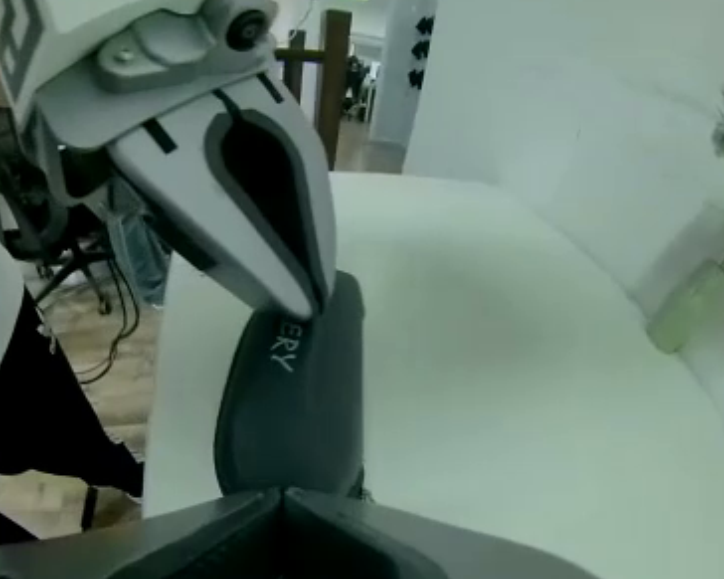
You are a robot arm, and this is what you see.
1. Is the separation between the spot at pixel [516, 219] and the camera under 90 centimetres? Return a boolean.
true
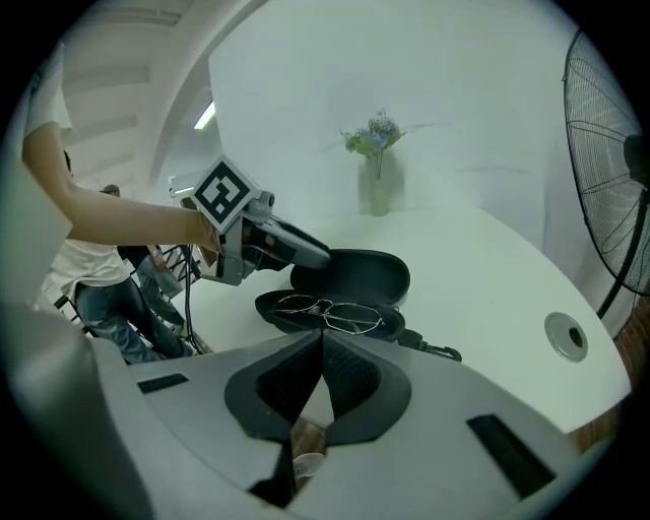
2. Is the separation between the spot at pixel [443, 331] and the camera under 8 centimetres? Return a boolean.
false
